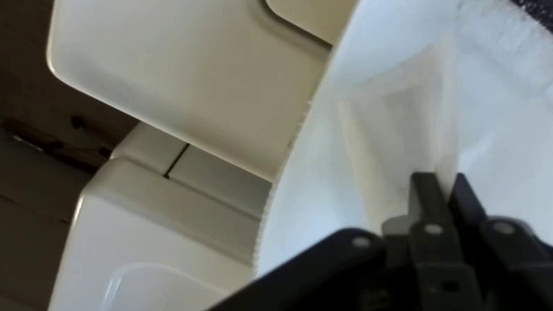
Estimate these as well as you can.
How far is the surface at (317, 167) from where the picture was taken? Use metres. Number only.
0.259
From where this photo was taken, how far away is the surface at (34, 212)? Use metres. Number only.
1.470
Depth of the surface at (536, 277) from the viewer? Use metres. Number only.
0.094
What distance is the surface at (64, 202) from the camera at? Use metres. Number only.
1.527
How far do you reckon the surface at (317, 167) is from the surface at (34, 212)? Use metres. Number only.
1.386
depth from camera for the surface at (160, 53)
Use metres. Number only.
0.266
How far is the surface at (160, 53) away from the surface at (259, 161)? Use metres. Number only.
0.075
I want to know how far the surface at (259, 161) is from the camera. Use metres. Number only.
0.287
